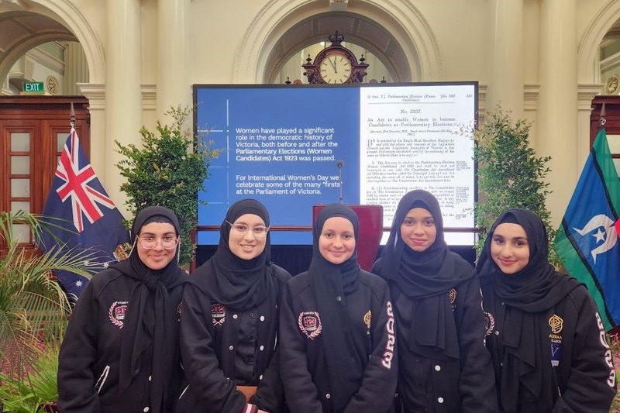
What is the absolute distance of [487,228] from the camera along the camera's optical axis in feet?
15.9

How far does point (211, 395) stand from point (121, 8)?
4.86 meters

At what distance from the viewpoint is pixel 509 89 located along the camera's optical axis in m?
5.36

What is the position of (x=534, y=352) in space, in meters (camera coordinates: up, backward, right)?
(-0.56, -1.89, 0.86)

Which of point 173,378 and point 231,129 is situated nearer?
point 173,378

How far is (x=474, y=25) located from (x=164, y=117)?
3.74 m

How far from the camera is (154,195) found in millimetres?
4551

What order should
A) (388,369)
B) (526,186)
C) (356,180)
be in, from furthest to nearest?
1. (356,180)
2. (526,186)
3. (388,369)

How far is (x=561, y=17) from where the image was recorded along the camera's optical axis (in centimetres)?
535

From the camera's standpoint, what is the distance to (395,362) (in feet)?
6.28

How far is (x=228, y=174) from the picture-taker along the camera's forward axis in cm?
536

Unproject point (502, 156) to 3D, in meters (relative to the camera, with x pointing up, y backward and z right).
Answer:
(0.45, -4.47, 1.75)

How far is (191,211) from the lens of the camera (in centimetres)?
470

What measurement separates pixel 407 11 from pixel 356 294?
4.86 meters

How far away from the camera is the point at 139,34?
18.3 ft

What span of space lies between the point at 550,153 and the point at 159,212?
15.3 feet

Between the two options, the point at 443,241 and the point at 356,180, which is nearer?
the point at 443,241

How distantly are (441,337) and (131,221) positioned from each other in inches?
146

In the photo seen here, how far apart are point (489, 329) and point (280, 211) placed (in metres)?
3.57

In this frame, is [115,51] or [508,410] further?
[115,51]

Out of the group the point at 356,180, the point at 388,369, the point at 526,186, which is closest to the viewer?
the point at 388,369

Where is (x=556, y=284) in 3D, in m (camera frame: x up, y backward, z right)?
(-0.31, -1.93, 0.96)

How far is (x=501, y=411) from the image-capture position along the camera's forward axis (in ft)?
6.36
